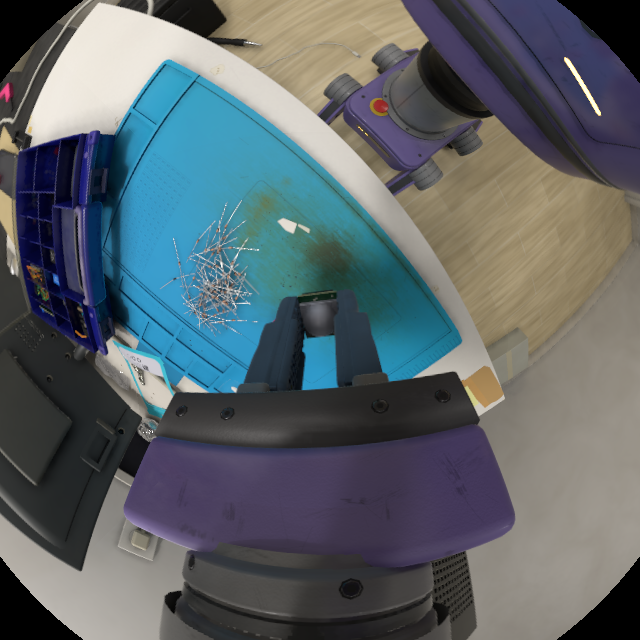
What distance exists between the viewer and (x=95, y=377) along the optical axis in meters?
0.266

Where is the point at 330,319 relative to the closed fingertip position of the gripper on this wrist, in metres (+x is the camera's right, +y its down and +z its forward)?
(0.006, 0.005, -0.012)

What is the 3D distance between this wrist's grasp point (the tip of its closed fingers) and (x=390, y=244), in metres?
0.097

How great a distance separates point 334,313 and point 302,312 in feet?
0.065

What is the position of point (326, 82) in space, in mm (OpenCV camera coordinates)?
(24, -882, 578)

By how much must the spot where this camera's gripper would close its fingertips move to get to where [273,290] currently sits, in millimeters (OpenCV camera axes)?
(-44, -23, 70)

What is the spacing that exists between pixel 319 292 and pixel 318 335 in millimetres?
27

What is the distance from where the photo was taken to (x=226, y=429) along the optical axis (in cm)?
5.8

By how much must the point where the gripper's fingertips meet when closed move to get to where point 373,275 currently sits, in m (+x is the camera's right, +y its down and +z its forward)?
(0.049, -0.036, 0.061)

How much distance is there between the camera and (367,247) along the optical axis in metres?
0.200

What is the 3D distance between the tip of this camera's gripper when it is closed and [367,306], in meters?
0.091

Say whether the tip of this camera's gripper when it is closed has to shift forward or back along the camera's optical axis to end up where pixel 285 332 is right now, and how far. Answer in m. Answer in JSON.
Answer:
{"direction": "back", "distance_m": 0.040}

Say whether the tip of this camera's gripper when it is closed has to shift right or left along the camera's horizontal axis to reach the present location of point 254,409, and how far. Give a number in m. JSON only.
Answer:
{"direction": "left", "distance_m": 0.019}

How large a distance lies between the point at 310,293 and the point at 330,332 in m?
0.027

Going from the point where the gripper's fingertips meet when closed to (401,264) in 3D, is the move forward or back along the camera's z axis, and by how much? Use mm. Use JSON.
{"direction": "forward", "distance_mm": 54}

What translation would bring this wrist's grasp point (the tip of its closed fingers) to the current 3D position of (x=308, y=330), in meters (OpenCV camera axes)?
(-0.007, 0.011, -0.008)

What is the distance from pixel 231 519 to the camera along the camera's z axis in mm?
36

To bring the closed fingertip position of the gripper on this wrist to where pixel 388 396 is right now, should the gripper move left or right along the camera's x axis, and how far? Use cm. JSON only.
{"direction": "right", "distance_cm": 1.8}

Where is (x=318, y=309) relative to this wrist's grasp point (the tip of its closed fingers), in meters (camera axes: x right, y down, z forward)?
(-0.001, -0.001, -0.012)

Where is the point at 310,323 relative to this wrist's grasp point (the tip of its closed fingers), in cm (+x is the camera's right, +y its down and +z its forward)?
(-0.6, 0.7, -1.2)
